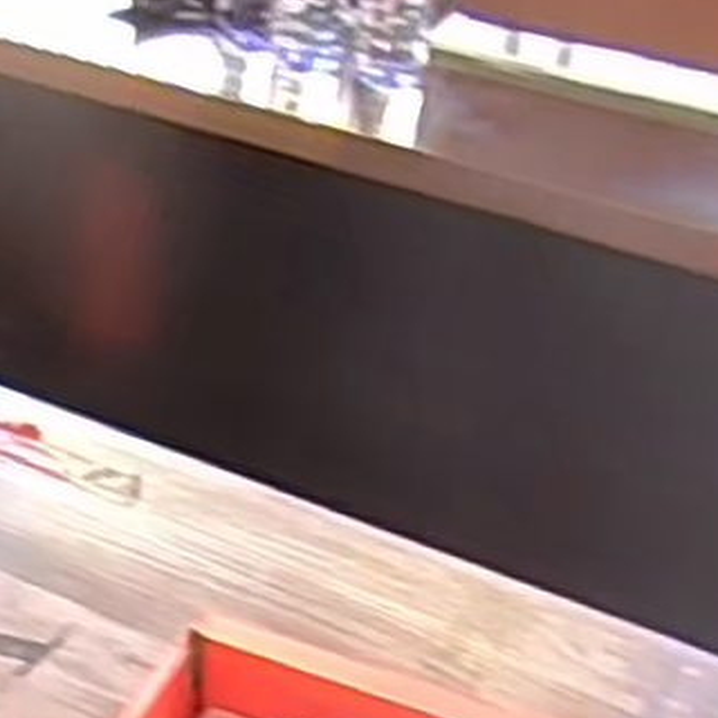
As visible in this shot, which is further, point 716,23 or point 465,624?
point 716,23

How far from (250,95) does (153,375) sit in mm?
1054

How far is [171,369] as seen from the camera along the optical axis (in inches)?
88.09

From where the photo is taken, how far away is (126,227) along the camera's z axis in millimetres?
2185

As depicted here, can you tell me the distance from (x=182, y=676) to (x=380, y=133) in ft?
2.224

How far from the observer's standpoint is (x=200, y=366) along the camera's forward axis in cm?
222.7

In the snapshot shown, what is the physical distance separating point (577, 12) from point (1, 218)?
1.082 meters

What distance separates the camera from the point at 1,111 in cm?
209.3

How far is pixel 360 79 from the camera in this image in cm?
121.8

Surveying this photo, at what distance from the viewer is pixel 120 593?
2.451 ft

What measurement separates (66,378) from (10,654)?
1634 millimetres

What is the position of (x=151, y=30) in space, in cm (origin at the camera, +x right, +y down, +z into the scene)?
(-18.2, -28.5, 131.7)

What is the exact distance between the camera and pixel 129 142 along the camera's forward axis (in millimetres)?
2129

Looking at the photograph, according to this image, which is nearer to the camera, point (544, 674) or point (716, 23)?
point (544, 674)

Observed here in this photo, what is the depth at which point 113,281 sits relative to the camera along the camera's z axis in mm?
2224

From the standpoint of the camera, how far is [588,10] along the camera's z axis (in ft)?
4.433

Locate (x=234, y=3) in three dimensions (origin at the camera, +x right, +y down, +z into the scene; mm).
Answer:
(-103, -288, 1242)

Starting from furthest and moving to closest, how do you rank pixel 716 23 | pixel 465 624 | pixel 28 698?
1. pixel 716 23
2. pixel 465 624
3. pixel 28 698

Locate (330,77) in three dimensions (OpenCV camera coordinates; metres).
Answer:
(-0.024, -0.224, 1.227)

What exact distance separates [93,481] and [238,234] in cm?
137.7

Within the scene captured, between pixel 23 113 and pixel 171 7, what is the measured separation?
82.7 centimetres

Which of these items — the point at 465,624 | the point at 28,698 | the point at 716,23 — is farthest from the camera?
the point at 716,23
